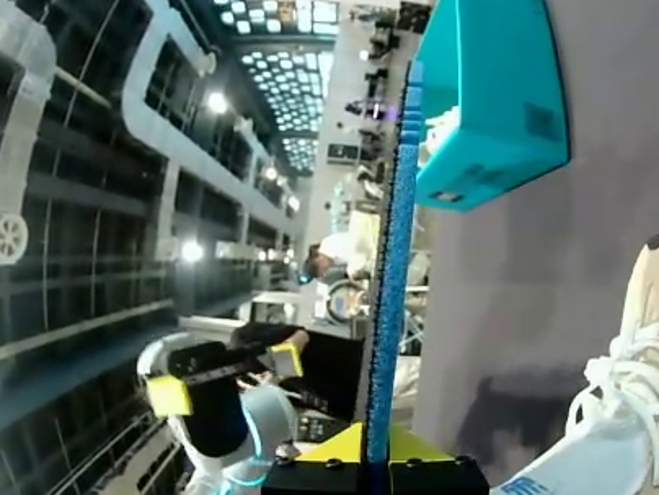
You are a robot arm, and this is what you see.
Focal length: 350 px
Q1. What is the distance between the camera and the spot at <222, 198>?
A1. 7763mm

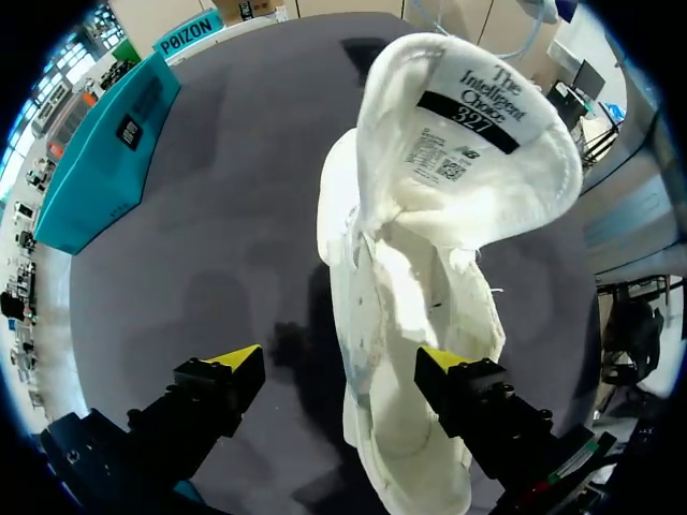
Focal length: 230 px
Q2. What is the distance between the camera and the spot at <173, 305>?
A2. 195mm

